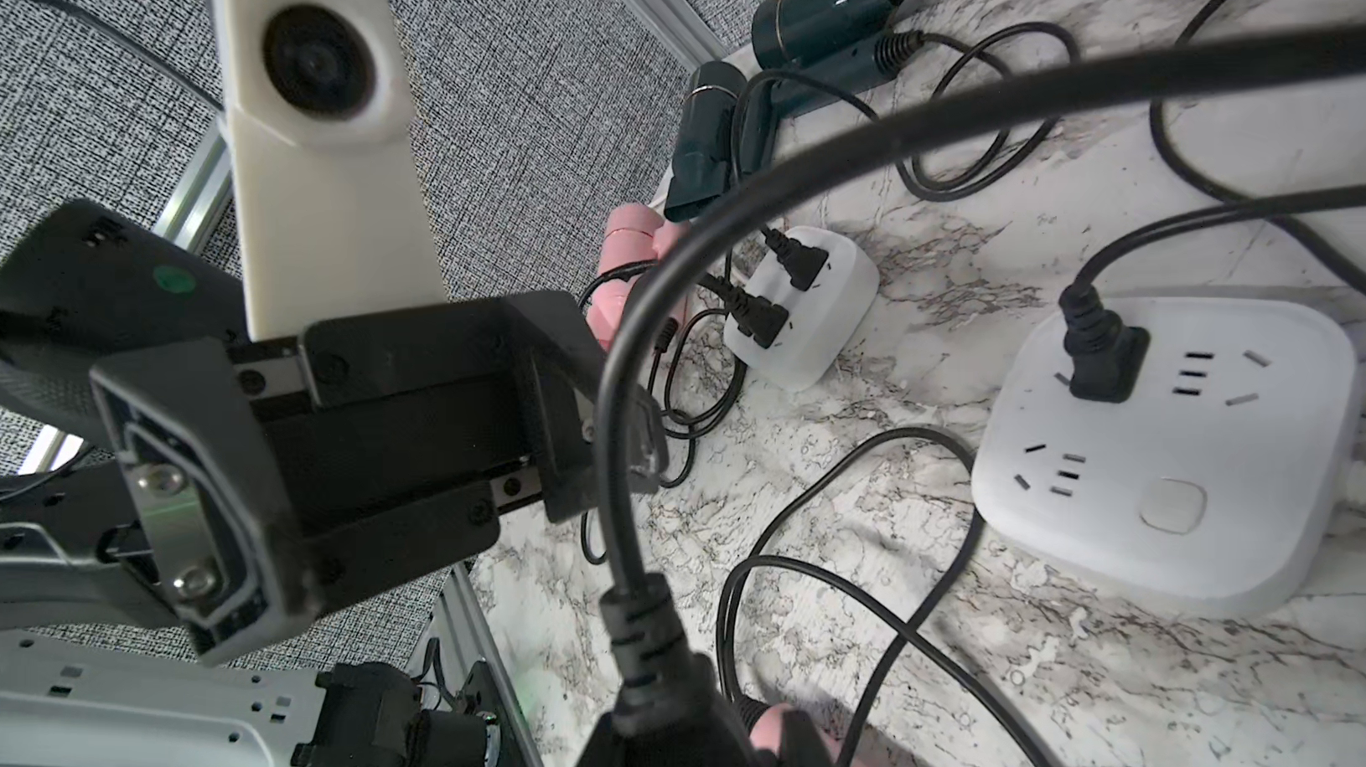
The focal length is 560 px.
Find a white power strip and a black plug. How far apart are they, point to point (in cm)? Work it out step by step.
White power strip: pixel (1170, 495), depth: about 18.2 cm
Black plug: pixel (1103, 345), depth: about 19.4 cm
Gap in the image plane: about 4.9 cm
Depth gap = 19.4 - 18.2 = 1.2 cm
Straight-line distance = sqrt(gap in the image plane^2 + depth gap^2) = sqrt(4.9^2 + 1.2^2) = 5.0 cm
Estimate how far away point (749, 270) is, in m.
0.49
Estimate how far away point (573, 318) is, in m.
0.16
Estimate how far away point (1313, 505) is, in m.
0.16
